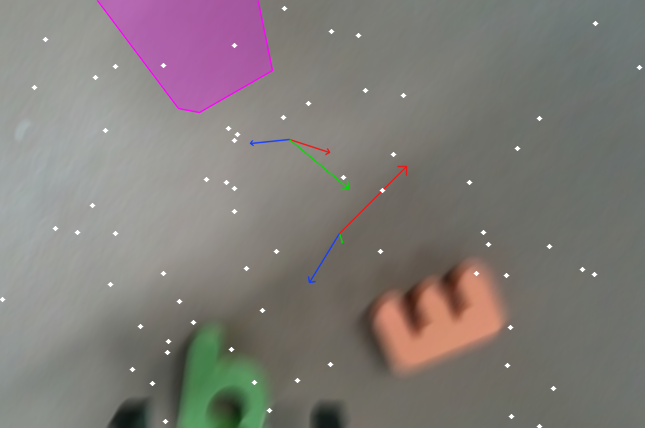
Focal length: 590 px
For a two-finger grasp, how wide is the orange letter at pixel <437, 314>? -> 2.1 centimeters
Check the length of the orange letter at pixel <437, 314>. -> 3.3 centimeters
